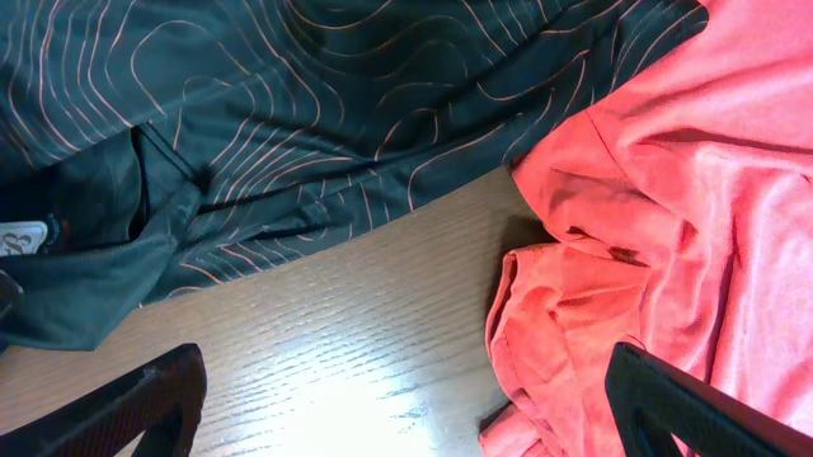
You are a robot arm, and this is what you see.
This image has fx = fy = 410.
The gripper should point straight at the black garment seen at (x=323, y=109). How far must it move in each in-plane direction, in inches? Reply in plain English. To line the gripper up with the black garment seen at (x=323, y=109), it should move 2.0 inches left and 1.2 inches up.
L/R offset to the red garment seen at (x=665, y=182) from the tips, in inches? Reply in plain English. Lining my fingers up with the red garment seen at (x=665, y=182) takes a sideways move of 6.4 inches right.
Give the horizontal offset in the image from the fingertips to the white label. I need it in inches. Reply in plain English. I need to move sideways to line up with the white label, and the move is 9.3 inches left.
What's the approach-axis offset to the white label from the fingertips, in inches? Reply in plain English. The forward distance from the fingertips along the approach axis to the white label is 6.0 inches.
